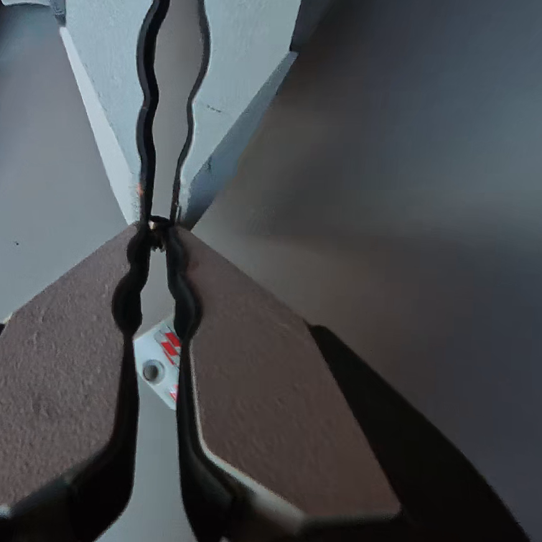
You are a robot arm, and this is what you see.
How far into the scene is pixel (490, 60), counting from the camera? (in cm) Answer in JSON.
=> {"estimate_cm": 20.1}
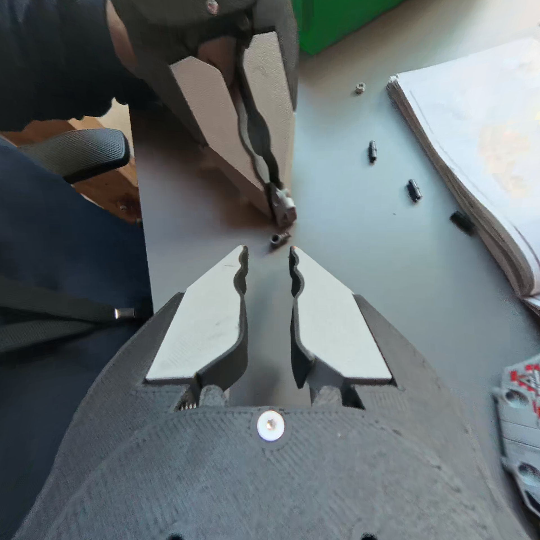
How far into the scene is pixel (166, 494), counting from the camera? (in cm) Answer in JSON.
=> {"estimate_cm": 4.0}
